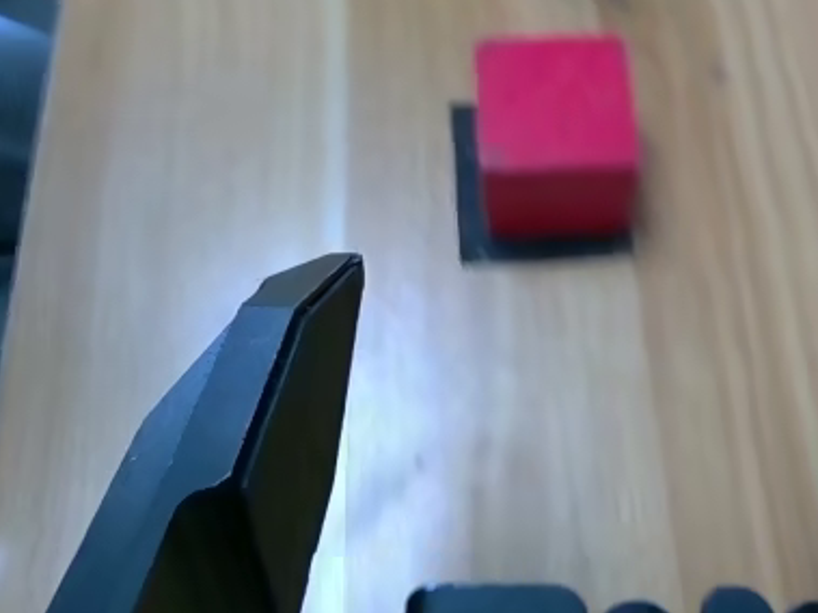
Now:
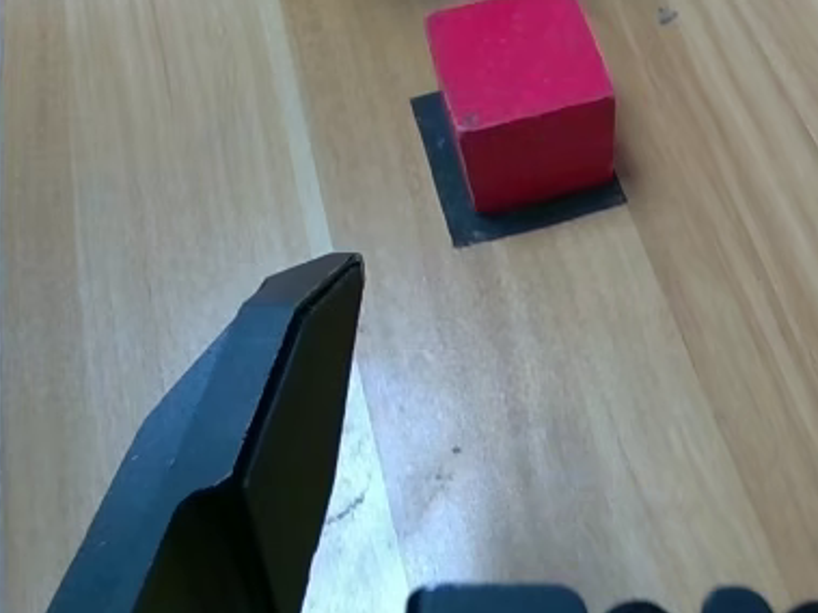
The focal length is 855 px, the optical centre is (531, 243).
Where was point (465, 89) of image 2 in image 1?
[497, 126]
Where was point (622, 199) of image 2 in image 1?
[629, 253]
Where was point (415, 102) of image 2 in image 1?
[454, 109]
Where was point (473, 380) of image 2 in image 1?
[449, 400]
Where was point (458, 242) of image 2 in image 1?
[465, 259]
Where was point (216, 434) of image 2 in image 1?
on the gripper
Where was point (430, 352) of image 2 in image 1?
[415, 363]
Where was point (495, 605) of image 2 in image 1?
on the gripper
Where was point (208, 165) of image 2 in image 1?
[245, 130]
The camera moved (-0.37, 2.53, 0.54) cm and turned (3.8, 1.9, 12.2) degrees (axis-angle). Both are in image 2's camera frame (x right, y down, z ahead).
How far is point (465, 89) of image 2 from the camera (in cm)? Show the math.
In image 1: (497, 126)
Lens distortion: small
Without the rotation = (497, 126) rotated by (-3.8, -1.9, -12.2) degrees = (451, 195)
Parallax in y = 195 - 89 = 106 px
Pixels from centre = 195 - 243 = -48 px
Depth = (focal length * move down - pixels from centre * move ahead) / parallax = (855 * 2.53 - (-48) * 0.54) / 106 = (2163.15 - (-25.92)) / 106 = 2189.07 / 106 = 20.7 cm
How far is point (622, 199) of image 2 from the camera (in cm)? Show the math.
In image 1: (629, 253)
Lens distortion: small
Without the rotation = (629, 253) rotated by (-3.8, -1.9, -12.2) degrees = (607, 291)
Parallax in y = 291 - 199 = 92 px
Pixels from centre = 291 - 243 = 48 px
Depth = (focal length * move down - pixels from centre * move ahead) / parallax = (855 * 2.53 - 48 * 0.54) / 92 = (2163.15 - 25.92) / 92 = 2137.23 / 92 = 23.2 cm
